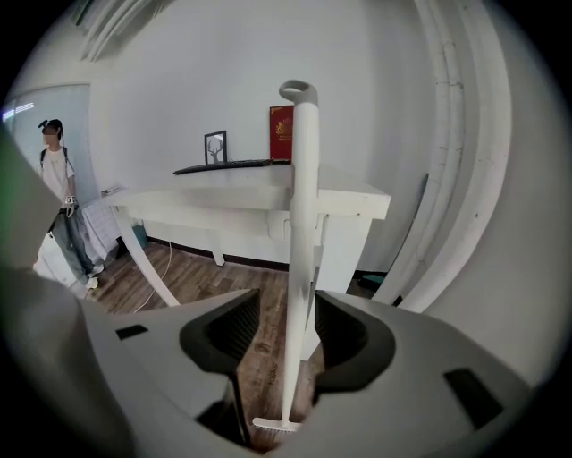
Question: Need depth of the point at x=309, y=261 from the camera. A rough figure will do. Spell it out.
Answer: ten centimetres

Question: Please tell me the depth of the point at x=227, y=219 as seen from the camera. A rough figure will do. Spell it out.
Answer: seventeen centimetres

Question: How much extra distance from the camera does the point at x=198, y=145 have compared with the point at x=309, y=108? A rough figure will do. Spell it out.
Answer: fifty-eight centimetres

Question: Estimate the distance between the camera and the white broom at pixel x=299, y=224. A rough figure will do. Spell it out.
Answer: ten centimetres

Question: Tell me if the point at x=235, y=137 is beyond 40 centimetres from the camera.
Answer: yes

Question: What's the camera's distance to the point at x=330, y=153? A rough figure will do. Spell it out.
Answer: fifty-eight centimetres

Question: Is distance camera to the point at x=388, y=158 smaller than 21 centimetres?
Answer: no

